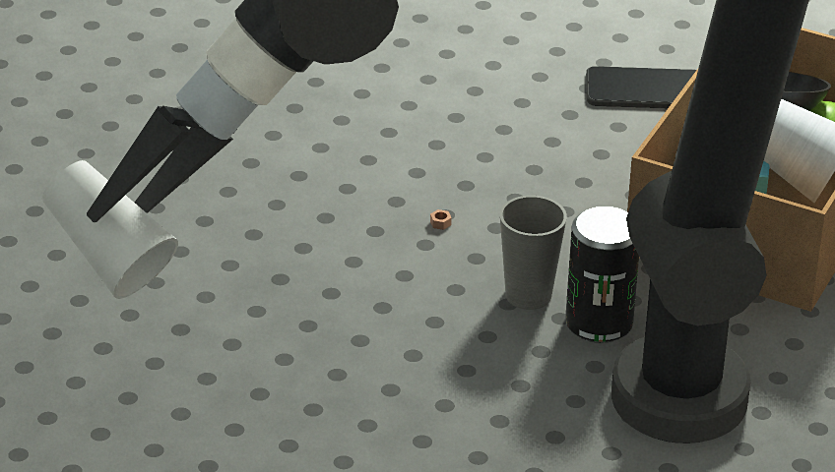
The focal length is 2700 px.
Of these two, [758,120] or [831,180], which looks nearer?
[758,120]

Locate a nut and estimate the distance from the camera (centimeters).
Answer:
(440,219), 274.9 centimeters

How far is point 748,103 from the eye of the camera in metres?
2.305

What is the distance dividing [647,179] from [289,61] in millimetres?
578

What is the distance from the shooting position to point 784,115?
2.692 meters

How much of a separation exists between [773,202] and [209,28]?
75.0 centimetres

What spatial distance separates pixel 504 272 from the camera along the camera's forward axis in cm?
264.6

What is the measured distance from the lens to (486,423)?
8.263ft

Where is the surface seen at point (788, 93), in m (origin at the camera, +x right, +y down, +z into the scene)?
(0.378, -0.145, 2.758)

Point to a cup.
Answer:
(802, 148)

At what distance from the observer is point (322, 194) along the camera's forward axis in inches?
110.12

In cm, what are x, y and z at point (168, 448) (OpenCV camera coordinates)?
(-22.8, 19.6, 248.2)

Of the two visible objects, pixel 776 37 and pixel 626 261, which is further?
pixel 626 261

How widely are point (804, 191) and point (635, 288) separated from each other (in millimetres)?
226

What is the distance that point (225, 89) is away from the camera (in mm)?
2205

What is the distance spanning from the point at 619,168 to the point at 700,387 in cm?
41.1

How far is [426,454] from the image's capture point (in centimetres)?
248.2

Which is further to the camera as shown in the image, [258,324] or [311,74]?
[311,74]

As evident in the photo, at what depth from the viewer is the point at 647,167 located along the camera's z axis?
2.653 m
